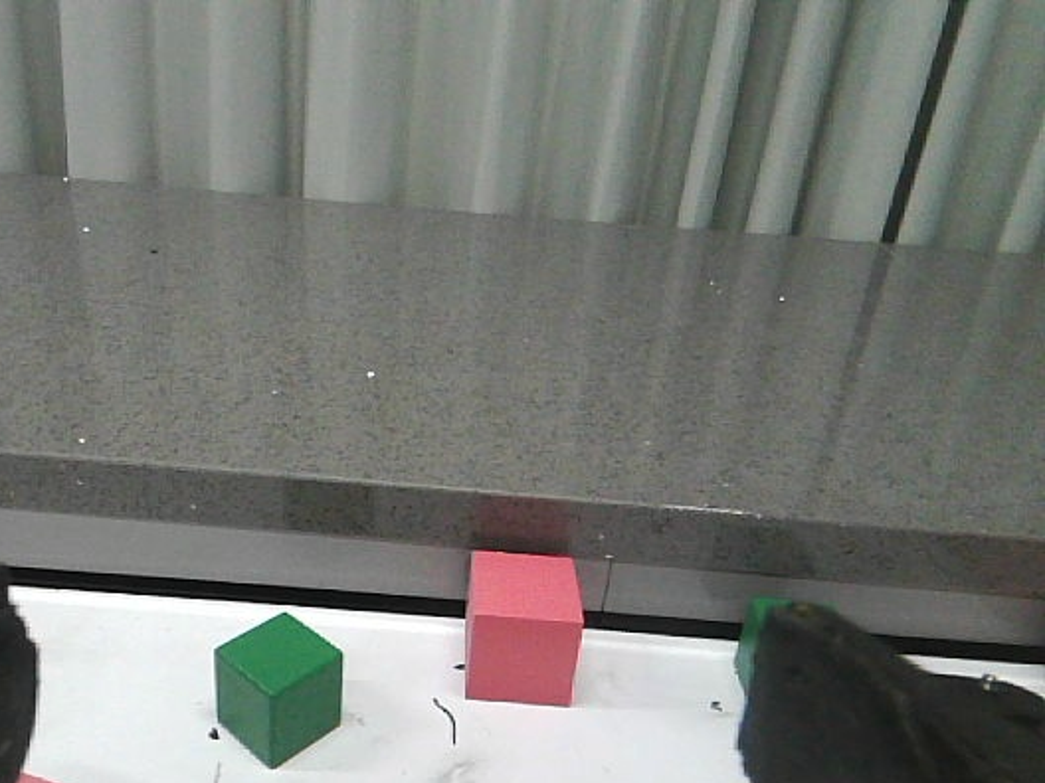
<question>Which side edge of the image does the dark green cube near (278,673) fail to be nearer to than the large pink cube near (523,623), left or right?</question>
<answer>Right.</answer>
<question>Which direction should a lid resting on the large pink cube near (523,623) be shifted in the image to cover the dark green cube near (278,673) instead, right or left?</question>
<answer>Left.</answer>
